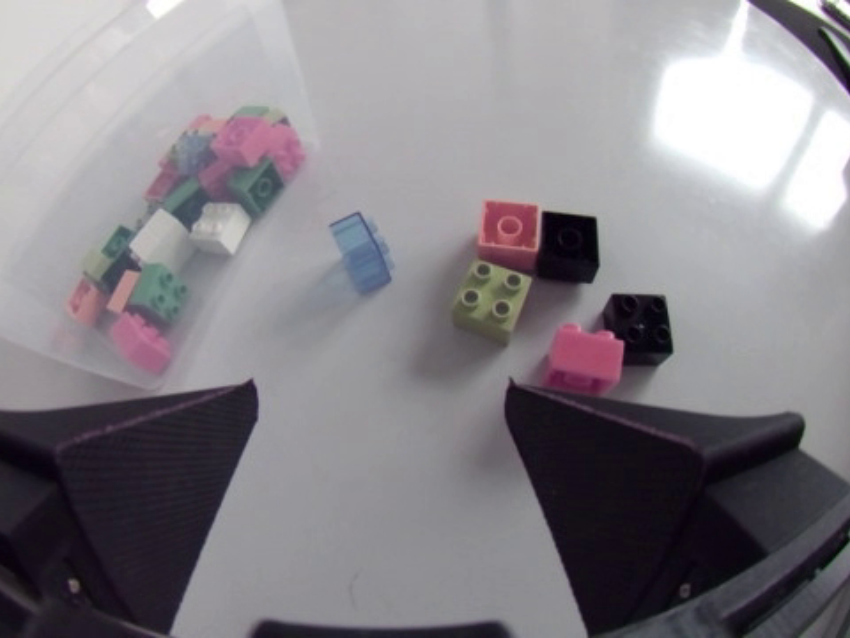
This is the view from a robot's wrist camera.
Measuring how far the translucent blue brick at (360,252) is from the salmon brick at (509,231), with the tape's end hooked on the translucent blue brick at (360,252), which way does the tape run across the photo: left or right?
right
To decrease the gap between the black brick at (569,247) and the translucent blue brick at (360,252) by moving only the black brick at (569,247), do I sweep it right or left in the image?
left
